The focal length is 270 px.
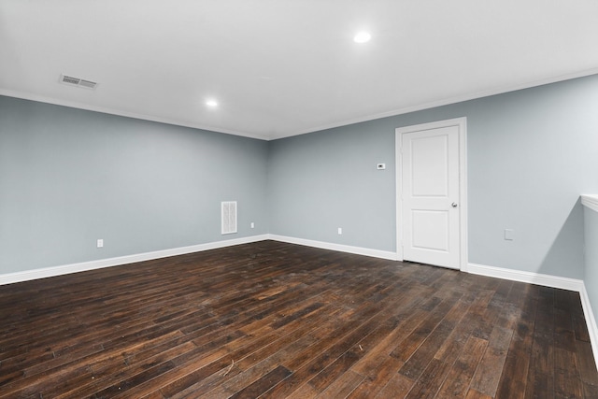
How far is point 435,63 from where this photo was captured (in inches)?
111

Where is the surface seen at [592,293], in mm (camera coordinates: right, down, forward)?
(2421, 777, 2250)

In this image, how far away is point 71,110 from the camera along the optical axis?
402cm

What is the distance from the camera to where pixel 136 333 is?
226 centimetres

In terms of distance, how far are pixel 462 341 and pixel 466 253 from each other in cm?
212

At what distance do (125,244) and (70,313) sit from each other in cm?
202

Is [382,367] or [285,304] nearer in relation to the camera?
[382,367]

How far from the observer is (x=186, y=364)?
71.4 inches

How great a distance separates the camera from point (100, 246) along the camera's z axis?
425cm

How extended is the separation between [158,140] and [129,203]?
1212mm

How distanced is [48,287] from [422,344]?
4234 millimetres

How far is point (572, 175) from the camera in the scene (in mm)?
3135

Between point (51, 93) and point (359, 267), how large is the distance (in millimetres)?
4885

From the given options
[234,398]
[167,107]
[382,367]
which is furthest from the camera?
[167,107]

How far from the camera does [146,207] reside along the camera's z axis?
4.75m

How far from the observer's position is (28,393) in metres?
1.55

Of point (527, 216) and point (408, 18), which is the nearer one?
point (408, 18)

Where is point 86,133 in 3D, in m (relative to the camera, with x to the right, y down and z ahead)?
(-3.23, -1.01, 4.15)

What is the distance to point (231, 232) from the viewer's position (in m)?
5.96

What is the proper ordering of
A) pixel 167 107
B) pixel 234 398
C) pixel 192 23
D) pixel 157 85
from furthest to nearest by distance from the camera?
pixel 167 107 → pixel 157 85 → pixel 192 23 → pixel 234 398

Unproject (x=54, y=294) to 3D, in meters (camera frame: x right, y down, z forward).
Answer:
(-2.79, 1.09, 3.12)

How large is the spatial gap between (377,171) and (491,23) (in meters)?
2.81

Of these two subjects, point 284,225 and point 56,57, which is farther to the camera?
point 284,225
